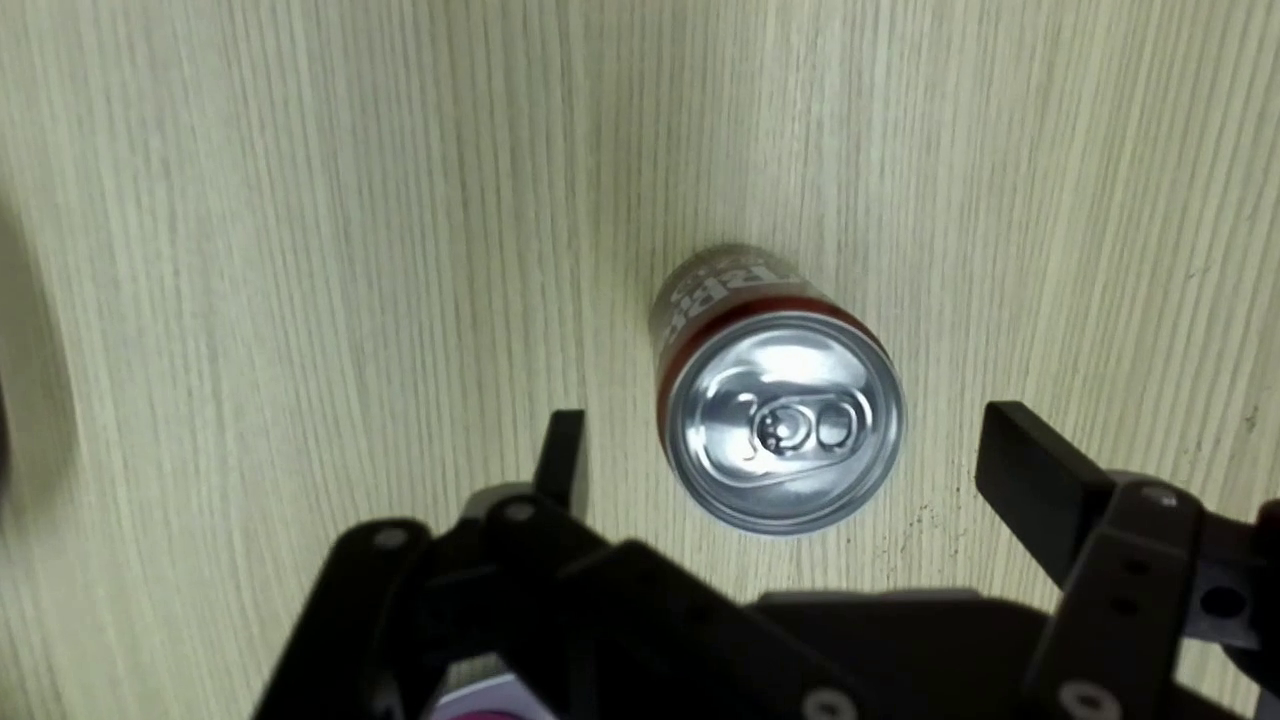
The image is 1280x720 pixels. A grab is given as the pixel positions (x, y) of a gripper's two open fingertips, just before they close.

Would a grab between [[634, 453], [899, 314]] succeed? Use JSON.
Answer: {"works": true}

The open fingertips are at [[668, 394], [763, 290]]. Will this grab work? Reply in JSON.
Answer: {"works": false, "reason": "too_narrow"}

